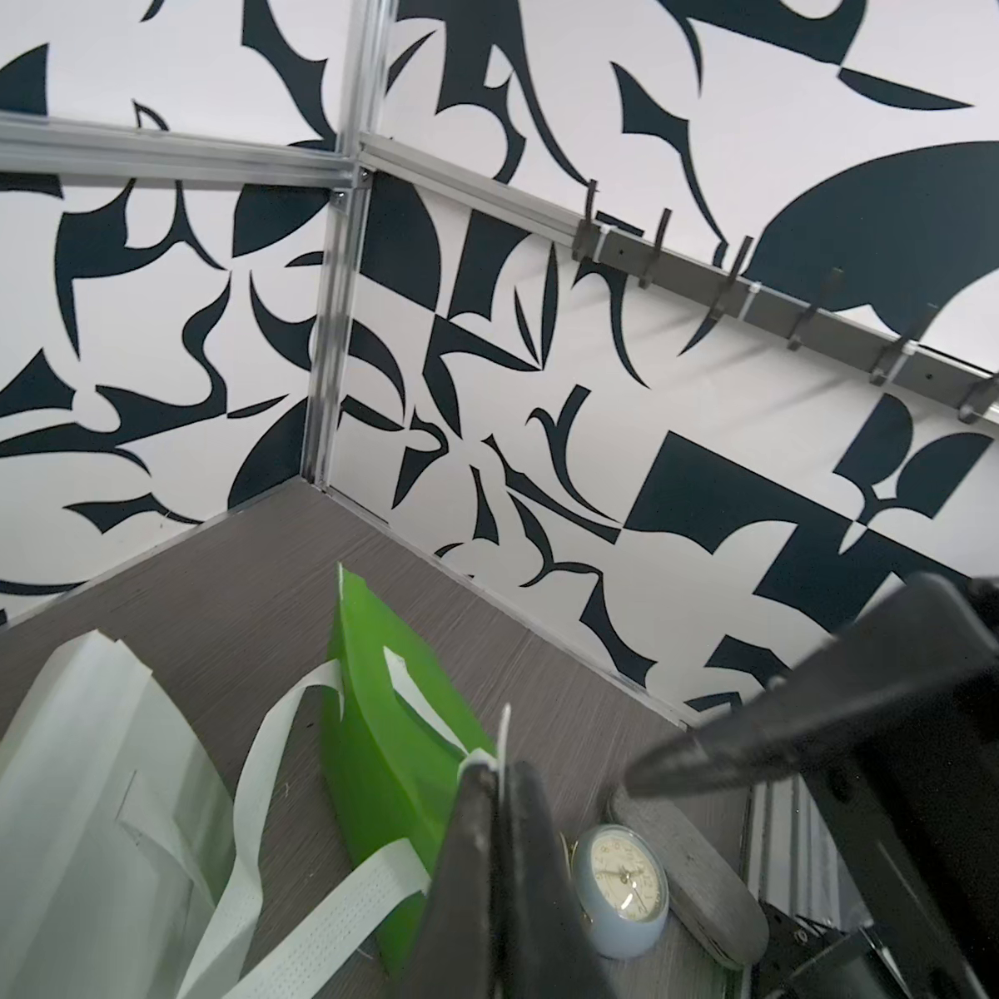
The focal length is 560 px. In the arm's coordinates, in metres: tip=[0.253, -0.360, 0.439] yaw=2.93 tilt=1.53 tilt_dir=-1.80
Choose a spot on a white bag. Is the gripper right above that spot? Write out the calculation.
White bag: at (93, 889)
Spot straight below the gripper: (489, 796)
Error right in the image ≈ -0.118 m
Error up in the image ≈ 0.068 m (measured parallel to the ground, though from here the point appears below the landing spot)
Image right, in the arm's axes = (cos(yaw), sin(yaw)) = (cos(2.93), sin(2.93)) = (-0.978, 0.210)
Image up, in the arm's axes = (-sin(yaw), cos(yaw)) = (-0.210, -0.978)
Move = error right × image right + error up × image up = -0.118 × (-0.978, 0.210) + 0.068 × (-0.210, -0.978) = (0.101, -0.091) m
Target = tip + move = (0.253, -0.360) + (0.101, -0.091) = (0.354, -0.451) m
Length of the move = √(0.101² + (-0.091)²) = 0.136 m
Lined up (within 0.02 m)? 0.136 ≥ 0.02, so no
